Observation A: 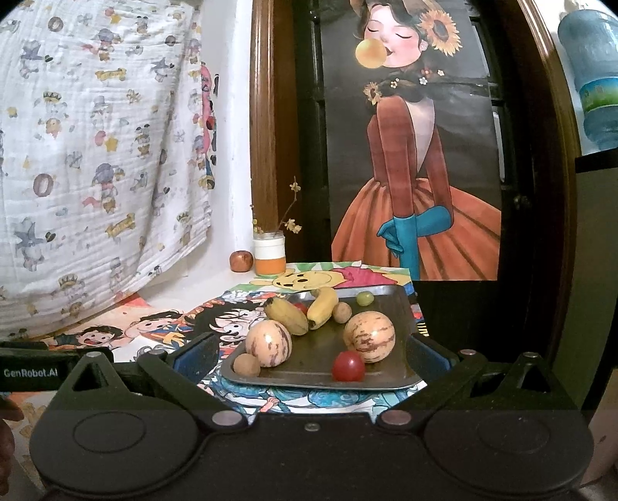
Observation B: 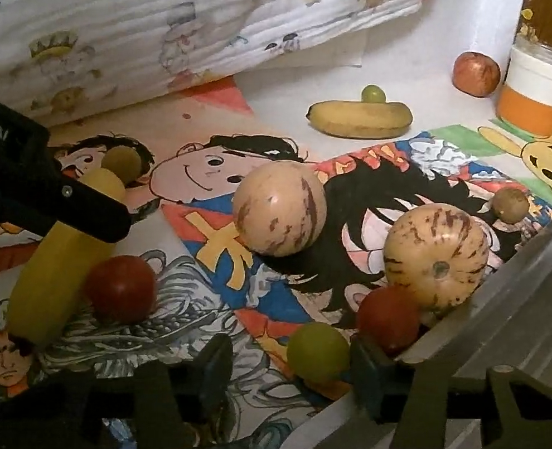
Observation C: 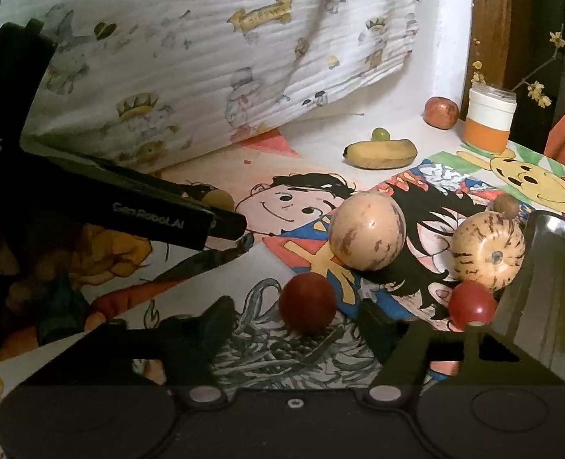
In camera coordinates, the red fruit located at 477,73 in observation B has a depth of 18.6 in.
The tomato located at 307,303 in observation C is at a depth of 5.7 in.
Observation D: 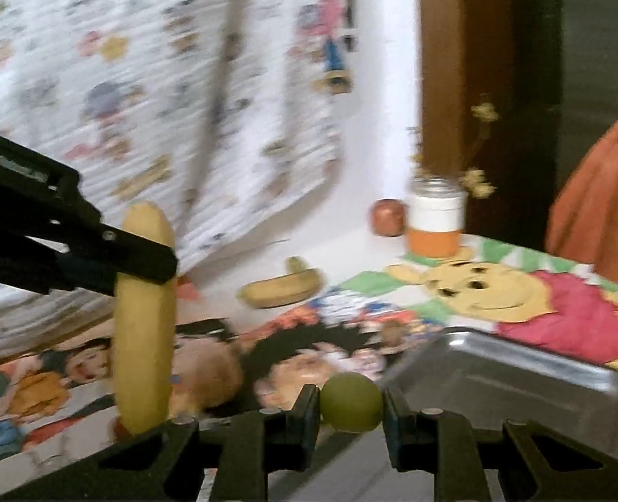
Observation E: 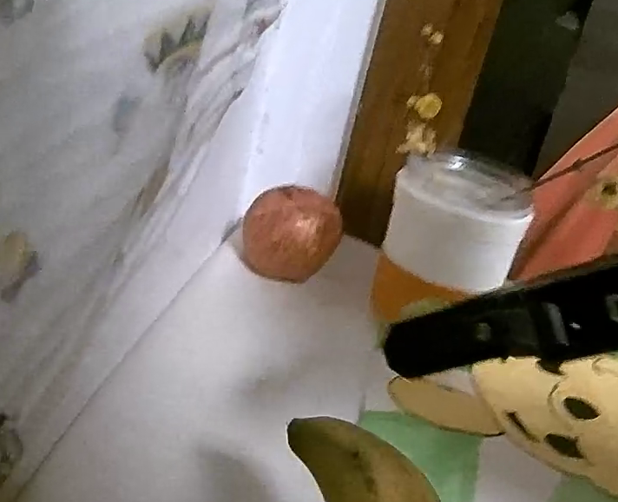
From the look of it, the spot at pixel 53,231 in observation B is 6.9 in from the camera.
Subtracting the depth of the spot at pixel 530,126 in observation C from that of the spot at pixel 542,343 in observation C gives -16.0 in.
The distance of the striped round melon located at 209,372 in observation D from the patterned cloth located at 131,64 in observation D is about 12.3 in.
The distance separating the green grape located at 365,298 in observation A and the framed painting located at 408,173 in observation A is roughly 23.9 in.
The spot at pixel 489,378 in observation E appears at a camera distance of 14.5 in.
